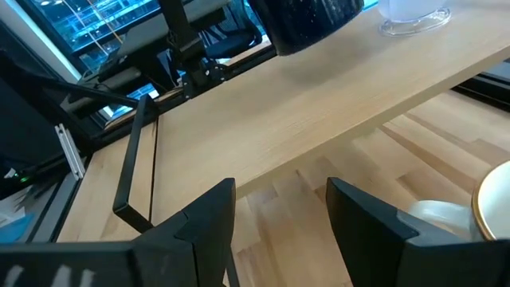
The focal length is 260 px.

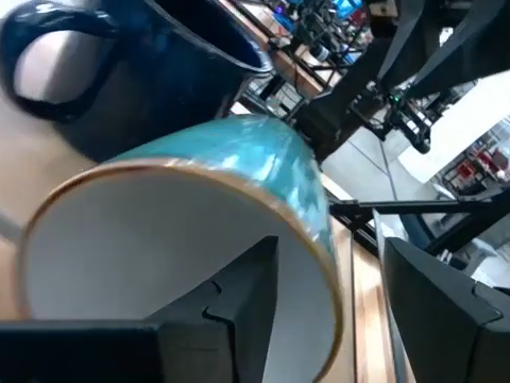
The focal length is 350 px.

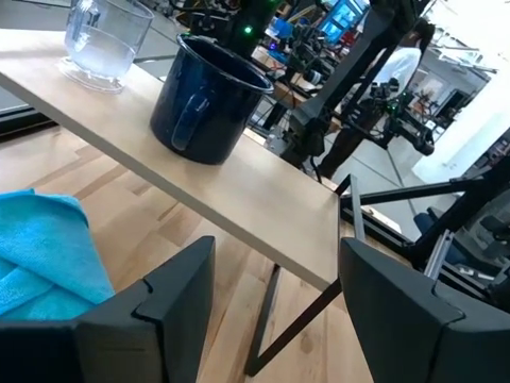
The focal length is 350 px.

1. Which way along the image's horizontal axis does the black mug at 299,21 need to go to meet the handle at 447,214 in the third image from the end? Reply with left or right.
Right
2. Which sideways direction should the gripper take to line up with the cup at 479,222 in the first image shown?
Right
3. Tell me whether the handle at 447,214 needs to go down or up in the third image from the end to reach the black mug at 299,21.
Up
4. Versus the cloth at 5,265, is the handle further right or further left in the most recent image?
Right
